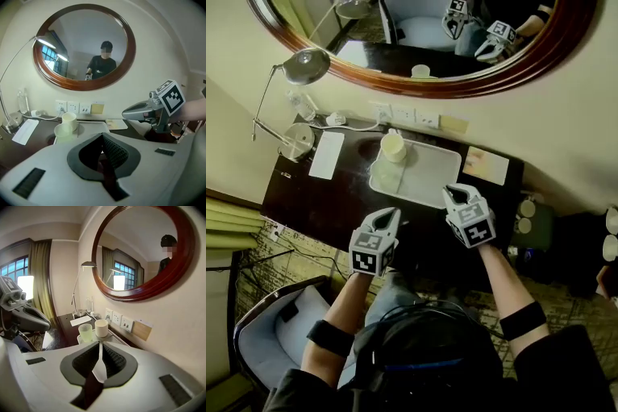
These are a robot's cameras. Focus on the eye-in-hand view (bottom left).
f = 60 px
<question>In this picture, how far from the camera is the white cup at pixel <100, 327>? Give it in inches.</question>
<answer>It's 13.9 inches away.</answer>
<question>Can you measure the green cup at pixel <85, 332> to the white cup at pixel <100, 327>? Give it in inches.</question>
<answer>Approximately 3.6 inches.</answer>
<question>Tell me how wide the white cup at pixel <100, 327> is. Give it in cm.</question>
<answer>That'd be about 7.8 centimetres.</answer>
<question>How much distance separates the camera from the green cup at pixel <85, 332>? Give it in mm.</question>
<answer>The green cup at pixel <85, 332> sits about 318 millimetres away.</answer>
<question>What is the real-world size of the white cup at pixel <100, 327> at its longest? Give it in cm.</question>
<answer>It's about 11.8 centimetres long.</answer>
